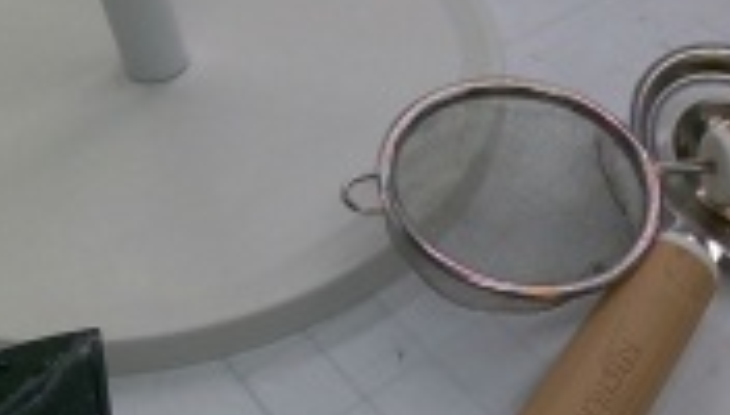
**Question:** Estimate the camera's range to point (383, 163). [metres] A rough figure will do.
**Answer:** 0.22 metres

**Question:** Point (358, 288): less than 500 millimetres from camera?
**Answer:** yes

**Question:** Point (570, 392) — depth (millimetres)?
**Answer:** 182 millimetres

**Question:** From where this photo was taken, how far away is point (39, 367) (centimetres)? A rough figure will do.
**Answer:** 8 centimetres

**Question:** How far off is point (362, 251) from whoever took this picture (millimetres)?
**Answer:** 226 millimetres

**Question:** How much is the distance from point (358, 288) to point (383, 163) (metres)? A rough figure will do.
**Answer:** 0.03 metres

